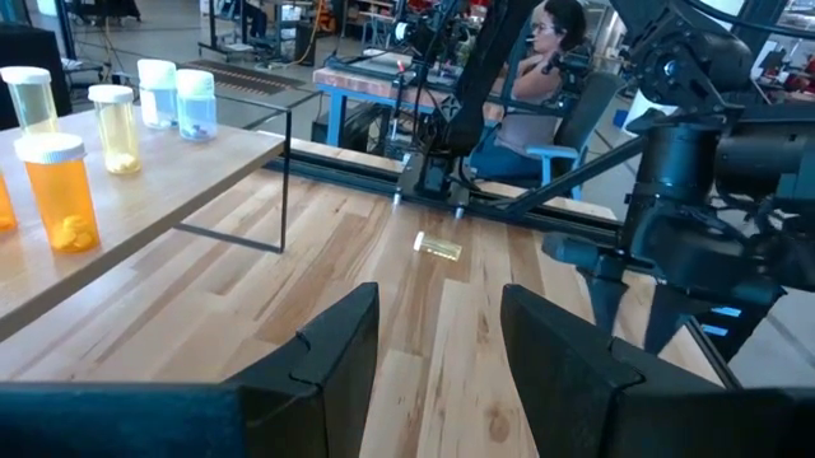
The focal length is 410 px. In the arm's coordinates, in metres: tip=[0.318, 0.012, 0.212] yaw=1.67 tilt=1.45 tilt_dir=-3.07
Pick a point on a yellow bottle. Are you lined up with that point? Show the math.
Yellow bottle: pixel (27, 80)
Where the gripper would land if it went straight down: below the image
Error right in the image: about -0.294 m
Error up in the image: about 0.232 m
Image right, in the arm's axes = (cos(yaw), sin(yaw)) = (cos(1.67), sin(1.67)) = (-0.099, 0.995)
Image up, in the arm's axes = (-sin(yaw), cos(yaw)) = (-0.995, -0.099)
Move = error right * image right + error up * image up = -0.294 * (-0.099, 0.995) + 0.232 * (-0.995, -0.099) = (-0.202, -0.315) m
Goal = tip + move = (0.318, 0.012) + (-0.202, -0.315) = (0.116, -0.303) m
Distance to move = sqrt((-0.202)^2 + (-0.315)^2) = 0.374 m
Lined up (within 0.02 m)? 0.374 >= 0.02, so no
